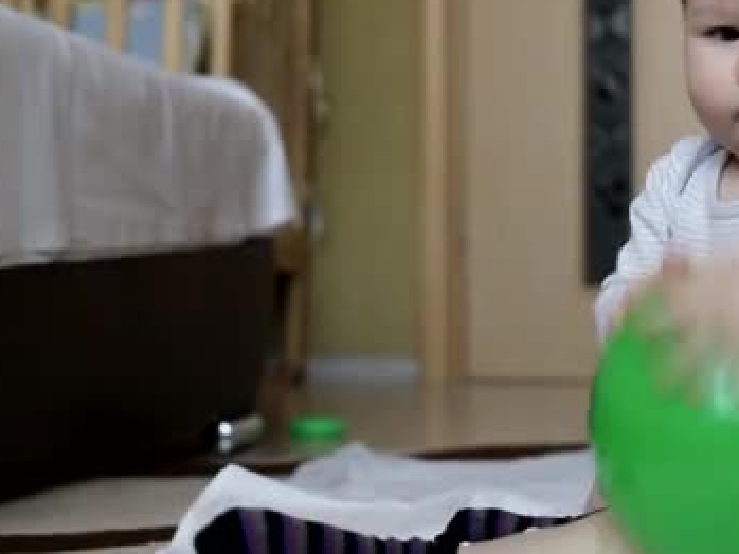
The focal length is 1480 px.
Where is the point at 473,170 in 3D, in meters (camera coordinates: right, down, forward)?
(0.22, -0.23, 3.19)

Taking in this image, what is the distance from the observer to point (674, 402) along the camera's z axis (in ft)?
1.93

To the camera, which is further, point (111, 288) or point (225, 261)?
point (225, 261)

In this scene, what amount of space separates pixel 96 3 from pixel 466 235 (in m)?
0.98

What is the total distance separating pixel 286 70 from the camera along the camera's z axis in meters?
2.95

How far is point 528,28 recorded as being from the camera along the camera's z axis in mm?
3147

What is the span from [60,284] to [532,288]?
5.64 feet

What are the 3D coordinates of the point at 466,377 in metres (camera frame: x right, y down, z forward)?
(0.21, 0.22, 3.18)

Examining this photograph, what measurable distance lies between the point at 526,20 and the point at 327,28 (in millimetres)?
448

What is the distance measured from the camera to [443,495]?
4.12 ft

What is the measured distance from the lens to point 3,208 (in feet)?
4.74

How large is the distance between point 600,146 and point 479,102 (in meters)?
0.29

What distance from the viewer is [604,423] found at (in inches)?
25.1

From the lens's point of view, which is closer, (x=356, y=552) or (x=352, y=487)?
(x=356, y=552)

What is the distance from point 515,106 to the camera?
10.4 feet

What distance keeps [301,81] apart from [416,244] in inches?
17.9

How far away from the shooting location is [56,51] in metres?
1.55

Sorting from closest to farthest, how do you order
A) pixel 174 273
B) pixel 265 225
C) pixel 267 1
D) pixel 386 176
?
pixel 174 273
pixel 265 225
pixel 267 1
pixel 386 176

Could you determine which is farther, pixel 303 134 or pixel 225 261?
pixel 303 134

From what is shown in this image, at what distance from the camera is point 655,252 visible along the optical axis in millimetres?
893

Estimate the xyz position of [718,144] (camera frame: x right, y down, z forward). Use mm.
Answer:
(212, -80, 887)

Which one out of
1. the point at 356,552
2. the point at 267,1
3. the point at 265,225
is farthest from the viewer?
the point at 267,1

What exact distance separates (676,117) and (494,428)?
3.41 feet
